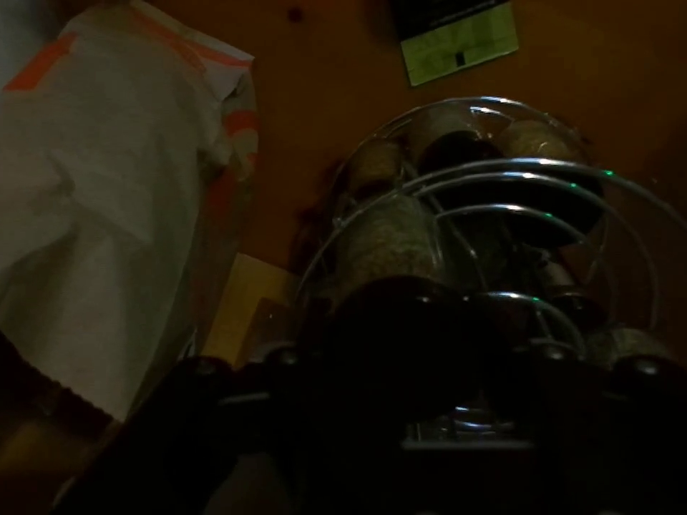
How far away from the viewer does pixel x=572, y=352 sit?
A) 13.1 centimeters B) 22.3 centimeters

A) 13.1 centimeters

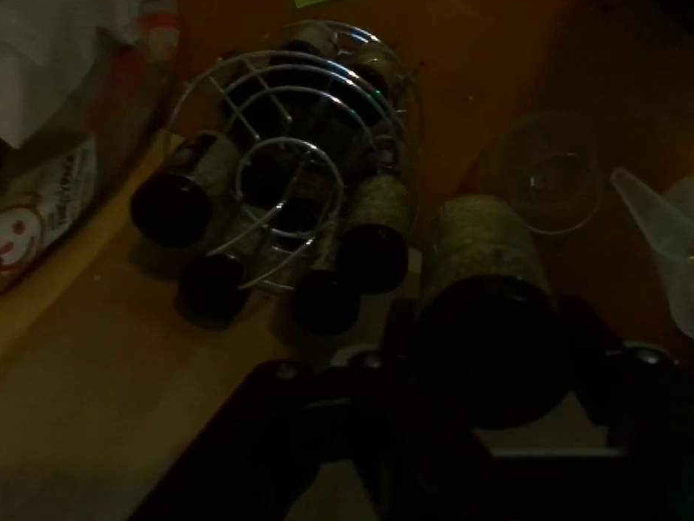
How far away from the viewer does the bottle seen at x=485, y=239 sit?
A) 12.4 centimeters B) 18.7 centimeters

B) 18.7 centimeters

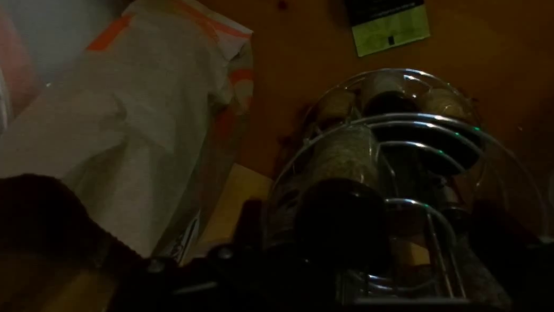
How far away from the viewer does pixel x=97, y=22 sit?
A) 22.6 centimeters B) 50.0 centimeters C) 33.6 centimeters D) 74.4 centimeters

C) 33.6 centimeters

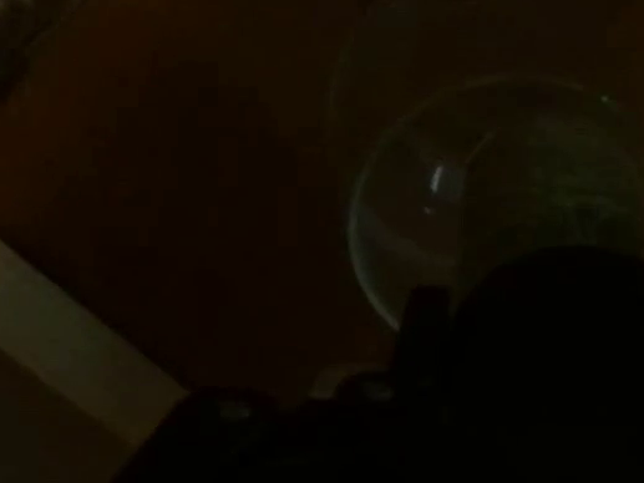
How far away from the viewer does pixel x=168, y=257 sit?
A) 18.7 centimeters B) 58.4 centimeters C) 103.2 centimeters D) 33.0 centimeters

D) 33.0 centimeters

